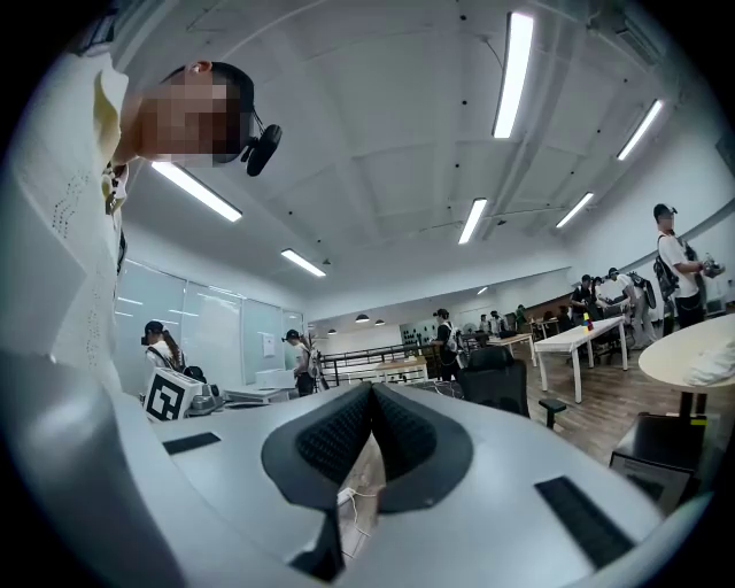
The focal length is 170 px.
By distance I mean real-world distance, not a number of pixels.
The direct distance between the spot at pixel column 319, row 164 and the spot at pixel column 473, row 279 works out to 4.66 m.
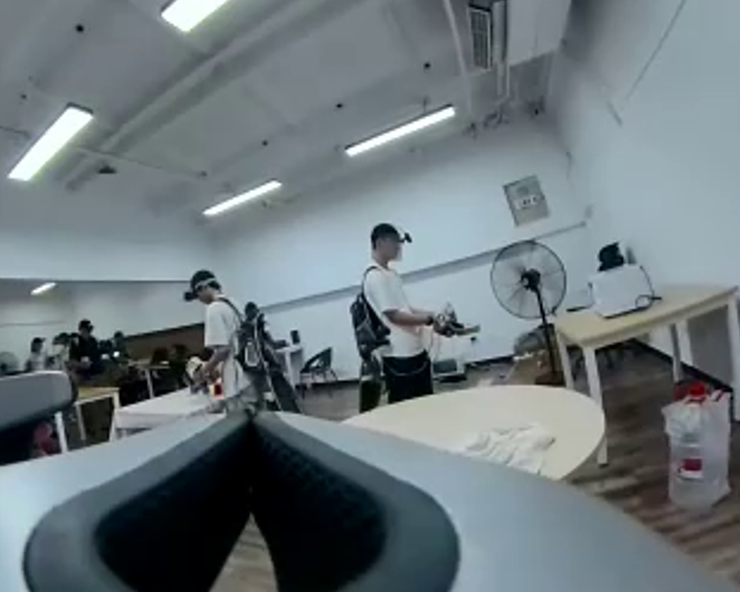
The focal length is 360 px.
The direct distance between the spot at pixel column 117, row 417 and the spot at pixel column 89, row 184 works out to 3.83 m.
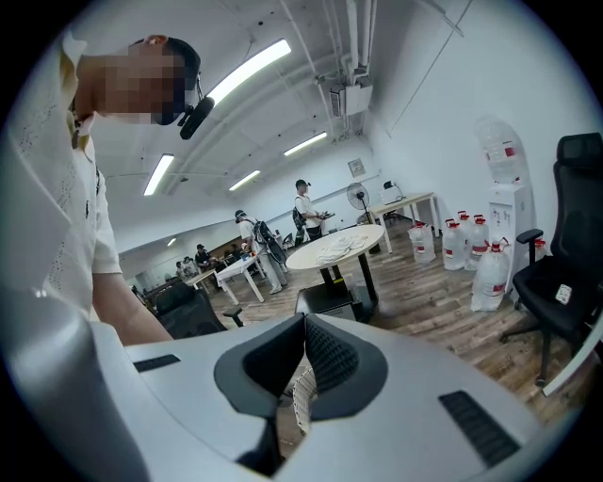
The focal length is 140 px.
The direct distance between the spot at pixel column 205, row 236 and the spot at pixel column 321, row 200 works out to 5.56 m.
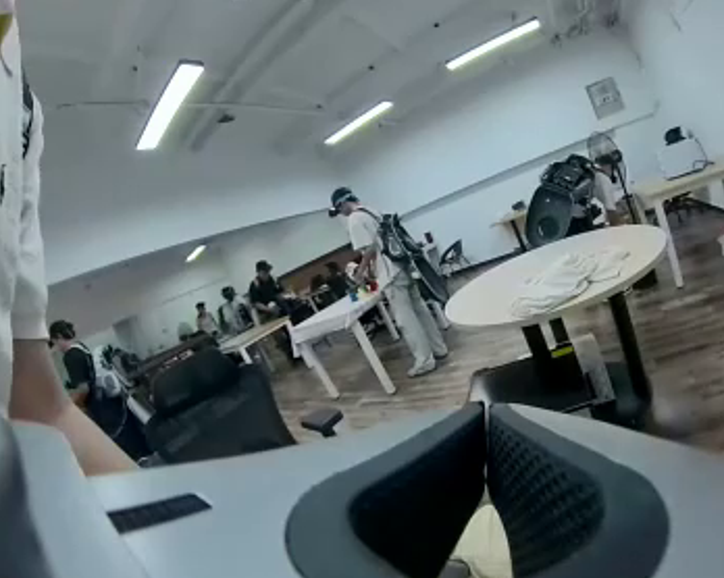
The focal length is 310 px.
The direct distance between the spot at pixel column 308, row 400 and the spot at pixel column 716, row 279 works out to 4.26 m.
